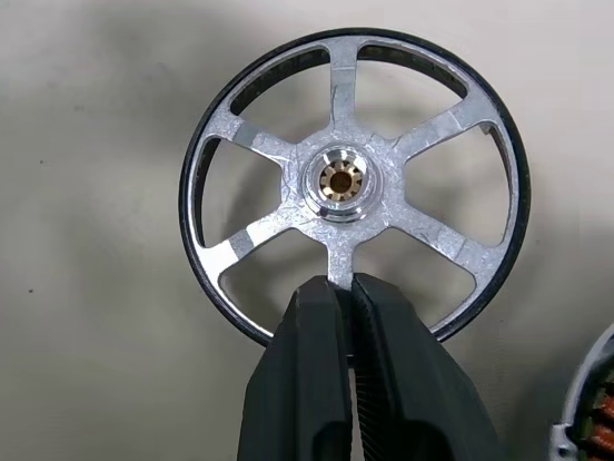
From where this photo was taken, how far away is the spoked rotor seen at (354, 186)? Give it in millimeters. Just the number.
96
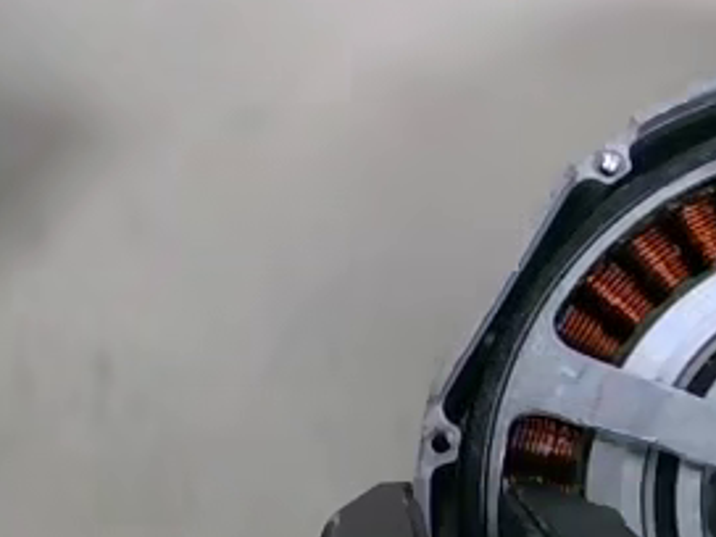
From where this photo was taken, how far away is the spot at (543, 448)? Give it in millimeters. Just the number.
97
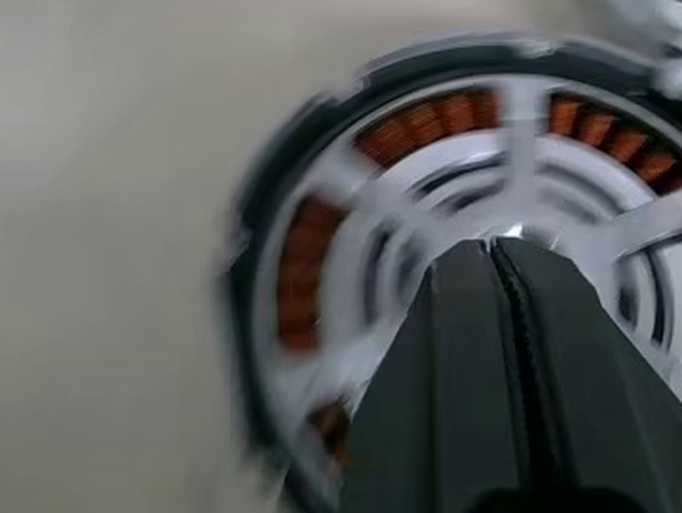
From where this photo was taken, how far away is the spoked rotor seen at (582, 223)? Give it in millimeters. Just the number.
123
